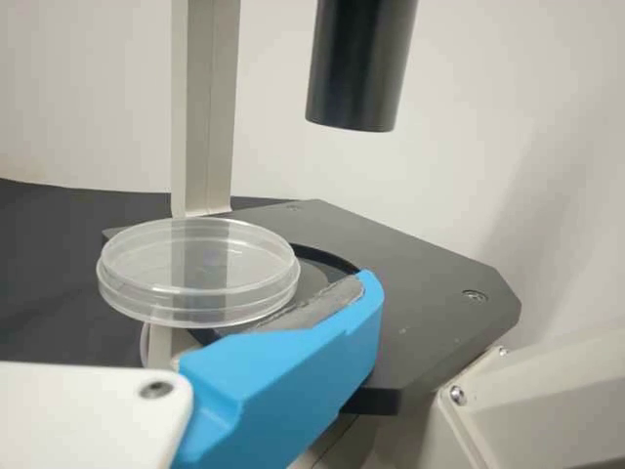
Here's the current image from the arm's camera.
Input: How far is the spot at (x=59, y=97) from where the picture was taken?
Output: approximately 0.756 m
Input: At what distance from the camera does the spot at (x=207, y=121) appear?
Output: approximately 0.297 m
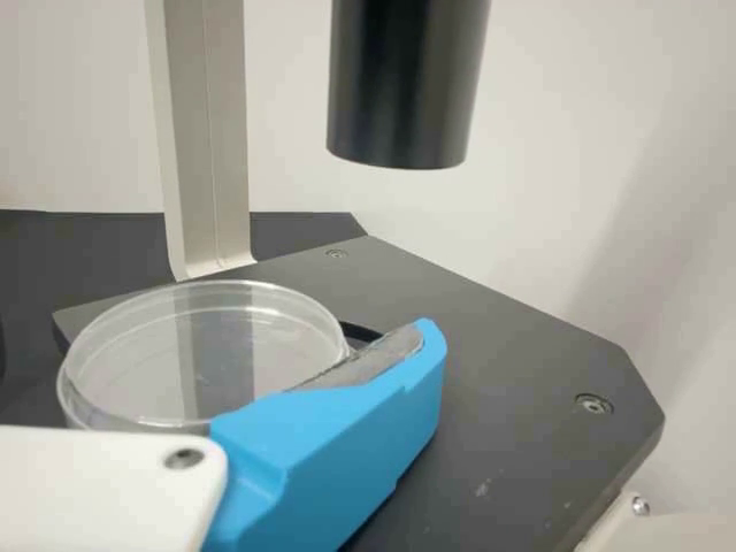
Input: How far is the black condenser at (x=403, y=81) from where the picture was taken?
Output: approximately 0.126 m
Input: At what distance from the camera does the spot at (x=179, y=168) appear?
Output: approximately 0.238 m
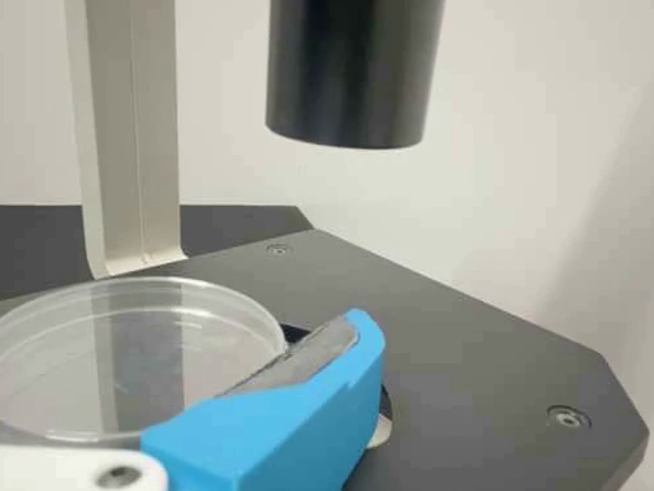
Input: How far is the spot at (x=137, y=11) from where the picture was taken?
Output: approximately 0.228 m
Input: At what distance from the camera does the spot at (x=146, y=218) appear?
Output: approximately 0.262 m
